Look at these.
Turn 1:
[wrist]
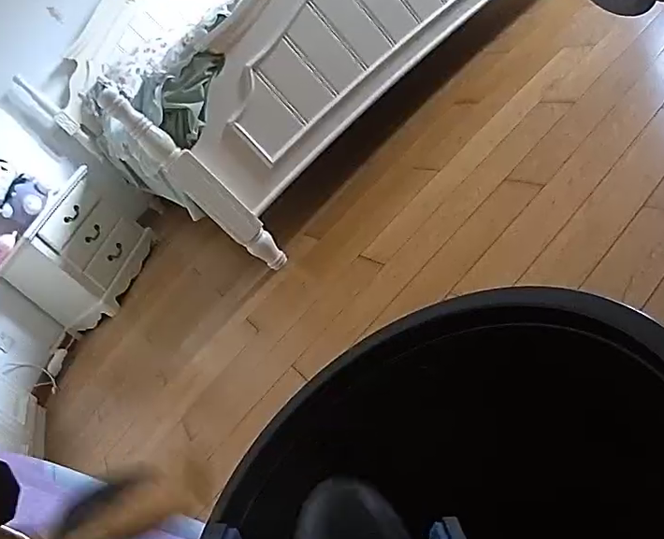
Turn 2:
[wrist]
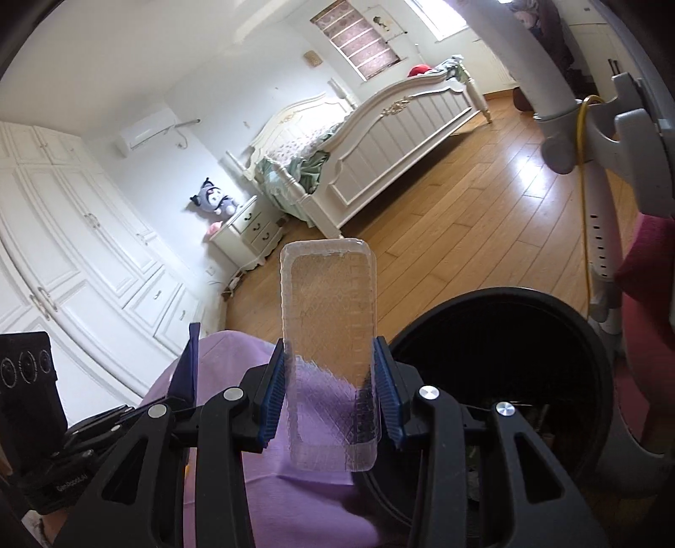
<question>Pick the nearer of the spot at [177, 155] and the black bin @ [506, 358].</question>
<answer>black bin @ [506, 358]</answer>
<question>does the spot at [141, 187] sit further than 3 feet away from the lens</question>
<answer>Yes.</answer>
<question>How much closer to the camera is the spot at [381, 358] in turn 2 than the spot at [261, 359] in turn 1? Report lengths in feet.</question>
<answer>4.1</answer>
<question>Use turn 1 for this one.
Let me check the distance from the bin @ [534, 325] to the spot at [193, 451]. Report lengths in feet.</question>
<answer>3.9</answer>
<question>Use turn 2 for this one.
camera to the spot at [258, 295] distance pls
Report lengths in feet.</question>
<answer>7.1</answer>
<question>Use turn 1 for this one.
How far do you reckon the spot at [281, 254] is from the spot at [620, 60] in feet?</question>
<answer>3.5</answer>
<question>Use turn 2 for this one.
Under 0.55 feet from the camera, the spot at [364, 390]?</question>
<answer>Yes.</answer>
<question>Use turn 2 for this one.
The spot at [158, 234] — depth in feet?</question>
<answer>7.1</answer>
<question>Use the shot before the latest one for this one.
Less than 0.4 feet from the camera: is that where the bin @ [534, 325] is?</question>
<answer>No.</answer>
